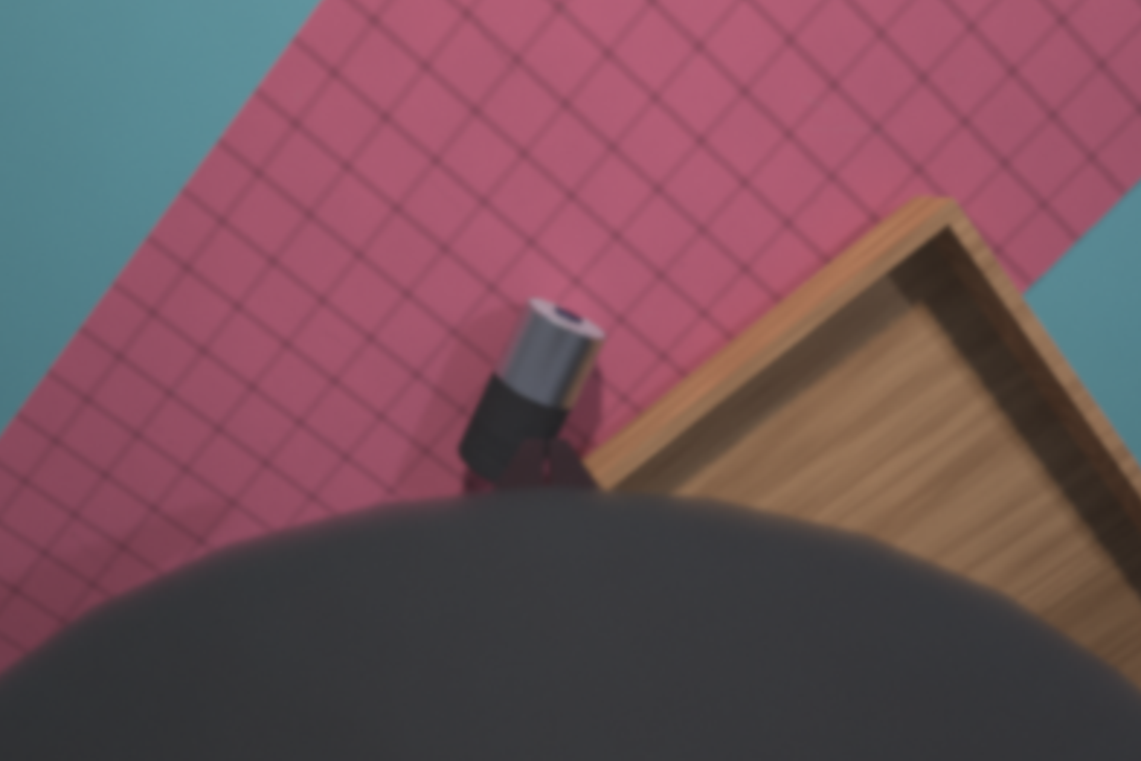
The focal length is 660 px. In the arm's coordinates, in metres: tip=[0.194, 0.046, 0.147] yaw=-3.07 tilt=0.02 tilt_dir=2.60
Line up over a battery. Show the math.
Battery: pixel (529, 387)
Where the gripper would land: (541, 361)
Gap right in the image ≈ -0.004 m
Gap up in the image ≈ -0.008 m
Image right, in the arm's axes = (cos(yaw), sin(yaw)) = (cos(-3.07), sin(-3.07)) = (-0.997, -0.072)
Image up, in the arm's axes = (-sin(yaw), cos(yaw)) = (0.072, -0.997)
Move = gap right × image right + gap up × image up = -0.004 × (-0.997, -0.072) + (-0.008) × (0.072, -0.997) = (0.003, 0.008) m
New position = tip + move = (0.194, 0.046) + (0.003, 0.008) = (0.197, 0.054) m
Length of the move = √(0.003² + 0.008²) = 0.009 m
Lined up before the move (within 0.02 m)? 0.009 < 0.02, so yes
